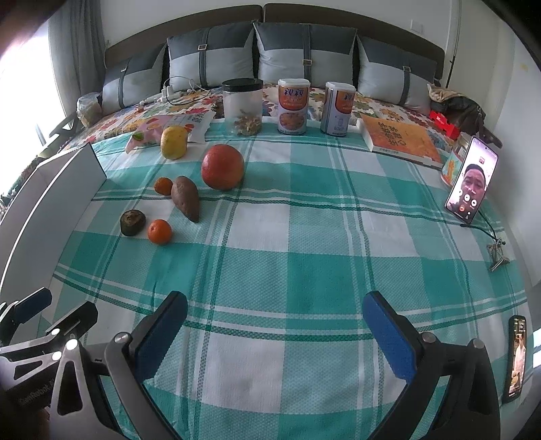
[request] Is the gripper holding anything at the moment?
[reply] No, the black gripper fingers are open and empty.
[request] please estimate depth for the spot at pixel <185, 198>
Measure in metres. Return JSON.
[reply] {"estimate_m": 0.255}
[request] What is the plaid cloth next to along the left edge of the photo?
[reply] It is next to a white box-like container.
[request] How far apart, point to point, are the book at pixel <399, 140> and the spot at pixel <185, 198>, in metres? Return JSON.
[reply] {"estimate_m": 0.454}
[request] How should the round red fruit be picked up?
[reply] Grip it gently around its sides so it doesn't bruise or roll away.
